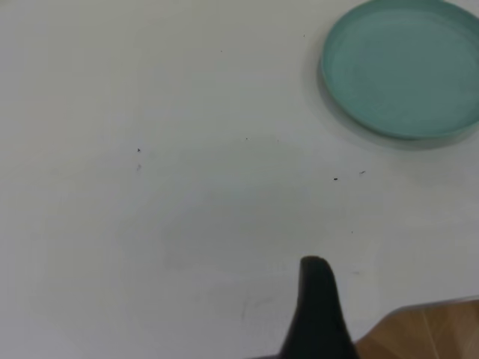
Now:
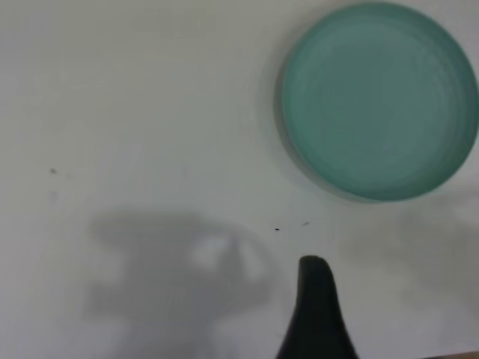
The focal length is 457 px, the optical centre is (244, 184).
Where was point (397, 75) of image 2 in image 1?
[426, 49]
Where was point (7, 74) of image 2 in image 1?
[103, 88]
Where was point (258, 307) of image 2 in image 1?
[327, 247]
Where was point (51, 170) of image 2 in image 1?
[136, 149]
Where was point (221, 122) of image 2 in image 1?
[273, 101]
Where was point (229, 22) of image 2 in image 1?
[273, 33]
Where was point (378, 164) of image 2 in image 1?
[424, 117]
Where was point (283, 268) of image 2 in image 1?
[347, 211]
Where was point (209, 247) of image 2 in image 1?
[274, 197]
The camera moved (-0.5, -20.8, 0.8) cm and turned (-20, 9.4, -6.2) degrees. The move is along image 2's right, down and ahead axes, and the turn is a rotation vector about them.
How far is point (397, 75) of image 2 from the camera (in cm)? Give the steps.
In image 1: (426, 49)
Lens distortion: small
With the camera's turn undone = (426, 49) rotated by (20, -9.4, 6.2) degrees = (391, -118)
Disparity in y = -118 - 75 = -193 px
Pixels from centre = -118 - 184 = -302 px
Depth = (focal length × move down - pixels from centre × move ahead) / disparity = (457 × (-20.8) - (-302) × 0.8) / (-193) = (-9505.6 - (-241.6)) / (-193) = -9264 / (-193) = 48.0 cm
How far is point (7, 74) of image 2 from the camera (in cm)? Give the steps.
In image 1: (103, 88)
Lens distortion: small
With the camera's turn undone = (103, 88) rotated by (20, -9.4, 6.2) degrees = (7, -140)
Disparity in y = -140 - 74 = -214 px
Pixels from centre = -140 - 184 = -324 px
Depth = (focal length × move down - pixels from centre × move ahead) / disparity = (457 × (-20.8) - (-324) × 0.8) / (-214) = (-9505.6 - (-259.2)) / (-214) = -9246.4 / (-214) = 43.2 cm
